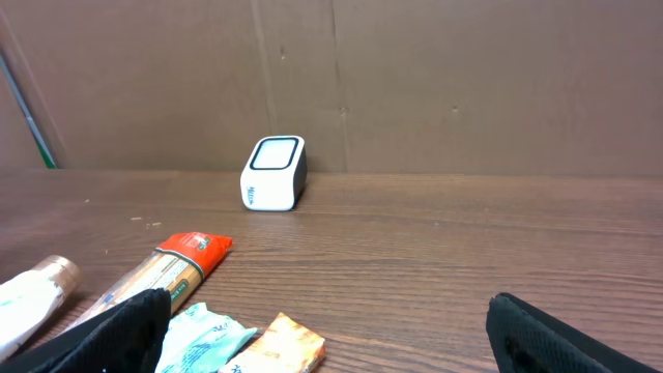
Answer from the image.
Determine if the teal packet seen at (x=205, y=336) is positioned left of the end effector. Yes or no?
Yes.
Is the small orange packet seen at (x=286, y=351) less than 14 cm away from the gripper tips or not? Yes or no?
No.
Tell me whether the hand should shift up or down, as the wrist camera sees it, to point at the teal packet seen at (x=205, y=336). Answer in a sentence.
In my own camera frame, to point at the teal packet seen at (x=205, y=336) I have to go down.
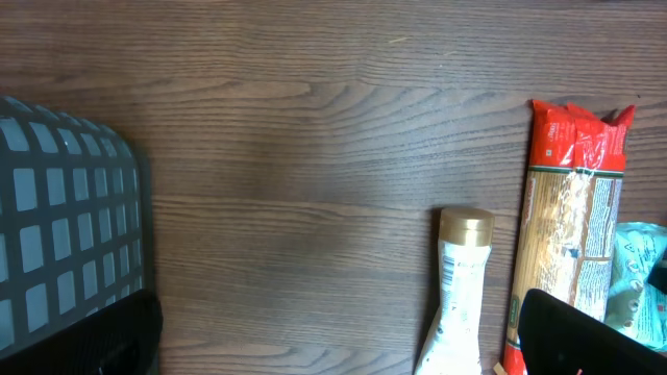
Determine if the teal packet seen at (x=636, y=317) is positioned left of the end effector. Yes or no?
No.
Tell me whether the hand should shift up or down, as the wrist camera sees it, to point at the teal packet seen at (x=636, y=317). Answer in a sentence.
In my own camera frame, to point at the teal packet seen at (x=636, y=317) I have to go down.
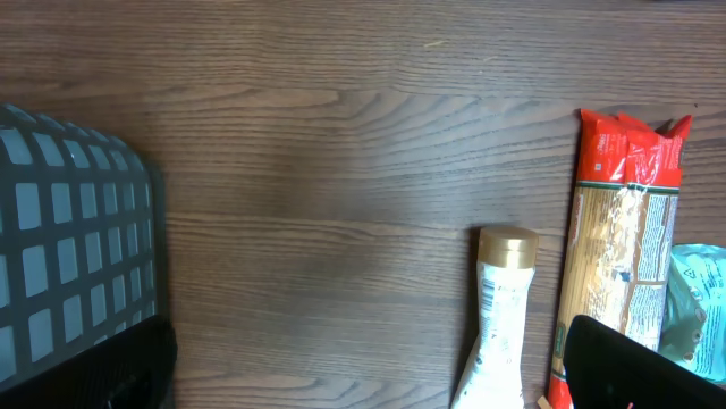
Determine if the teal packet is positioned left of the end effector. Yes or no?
No.
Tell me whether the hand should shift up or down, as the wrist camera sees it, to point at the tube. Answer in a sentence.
In my own camera frame, to point at the tube I have to go down.
